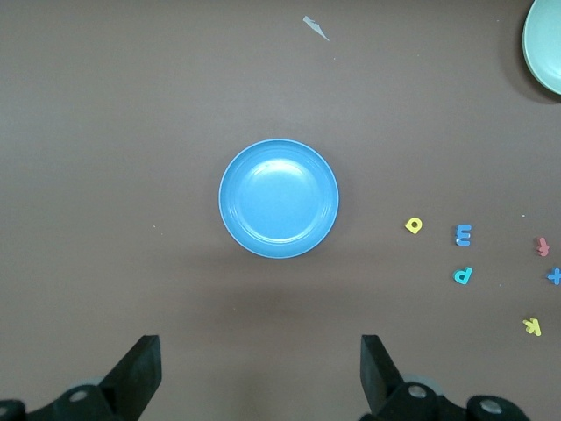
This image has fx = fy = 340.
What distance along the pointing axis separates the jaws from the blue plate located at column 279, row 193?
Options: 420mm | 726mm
420mm
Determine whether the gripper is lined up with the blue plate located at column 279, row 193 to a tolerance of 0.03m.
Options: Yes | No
No
